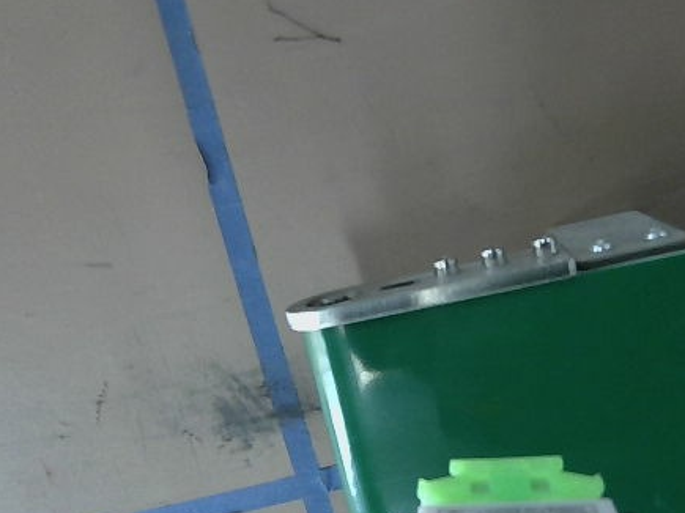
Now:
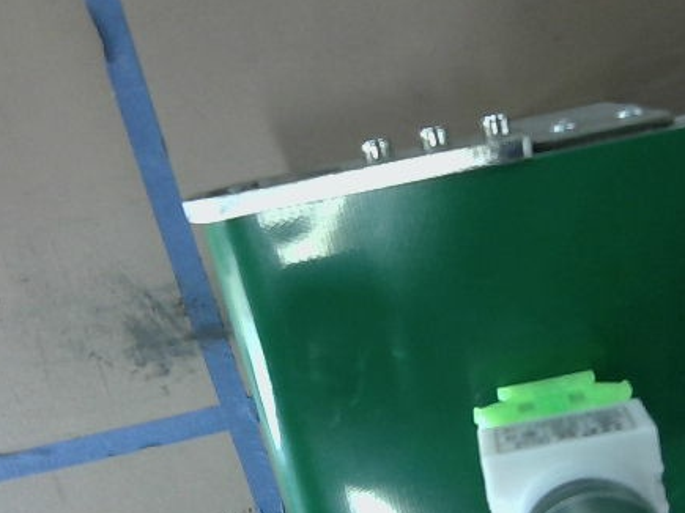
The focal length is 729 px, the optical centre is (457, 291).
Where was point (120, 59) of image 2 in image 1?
[220, 180]
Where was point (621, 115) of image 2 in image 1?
[649, 237]
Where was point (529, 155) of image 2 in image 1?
[574, 273]
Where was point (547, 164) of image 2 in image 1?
[587, 280]
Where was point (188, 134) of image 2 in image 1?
[275, 242]
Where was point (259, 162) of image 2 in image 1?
[334, 265]
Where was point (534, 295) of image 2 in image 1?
[579, 387]
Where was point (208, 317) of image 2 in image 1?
[287, 398]
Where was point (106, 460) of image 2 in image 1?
out of view
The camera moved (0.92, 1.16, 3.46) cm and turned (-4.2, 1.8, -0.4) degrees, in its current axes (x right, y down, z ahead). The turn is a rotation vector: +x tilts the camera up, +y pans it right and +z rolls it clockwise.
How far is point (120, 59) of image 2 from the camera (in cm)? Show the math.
In image 1: (220, 180)
Lens distortion: small
Corrected for the turn = (220, 180) rotated by (4.2, -1.8, 0.4) degrees = (192, 121)
Disparity in x = 192 - 120 = 72 px
Pixels from centre = 192 - 457 = -265 px
Depth = (focal length * move right - pixels from centre * move ahead) / disparity = (729 * 0.92 - (-265) * 3.46) / 72 = (670.68 - (-916.9)) / 72 = 1587.58 / 72 = 22.0 cm
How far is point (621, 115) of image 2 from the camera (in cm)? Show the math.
In image 1: (649, 237)
Lens distortion: small
Corrected for the turn = (649, 237) rotated by (4.2, -1.8, 0.4) degrees = (627, 185)
Disparity in y = 185 - 115 = 70 px
Pixels from centre = 185 - 291 = -106 px
Depth = (focal length * move down - pixels from centre * move ahead) / disparity = (729 * 1.16 - (-106) * 3.46) / 70 = (845.64 - (-366.76)) / 70 = 1212.4 / 70 = 17.3 cm
